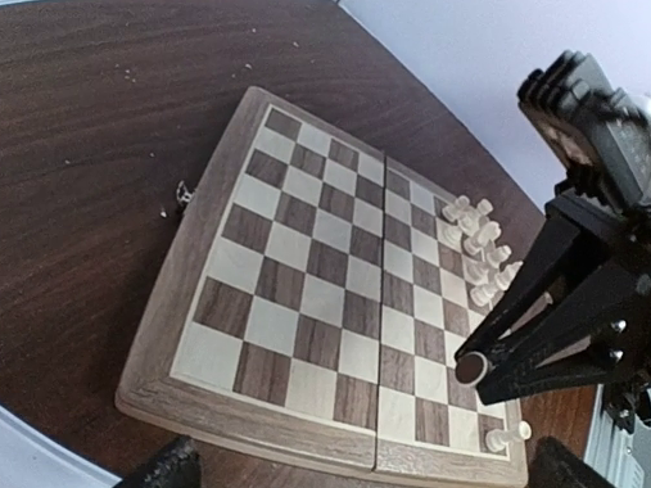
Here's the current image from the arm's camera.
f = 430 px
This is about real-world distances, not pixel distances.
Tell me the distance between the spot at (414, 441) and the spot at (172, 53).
391 millimetres

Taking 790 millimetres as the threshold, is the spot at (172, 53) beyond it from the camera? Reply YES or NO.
NO

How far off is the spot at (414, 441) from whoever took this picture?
245 millimetres

